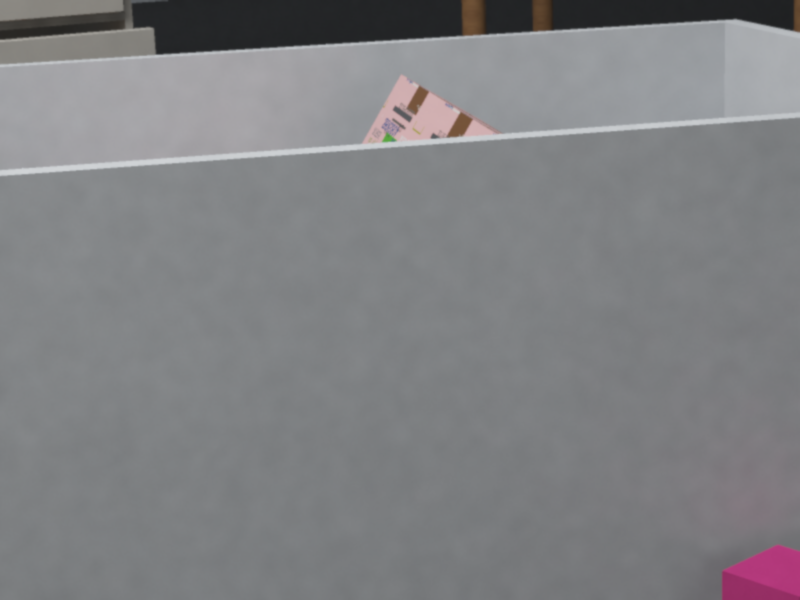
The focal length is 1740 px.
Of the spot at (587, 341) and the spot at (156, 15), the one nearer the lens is the spot at (587, 341).
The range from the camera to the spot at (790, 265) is 725 mm.
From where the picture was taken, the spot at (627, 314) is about 715 mm away.
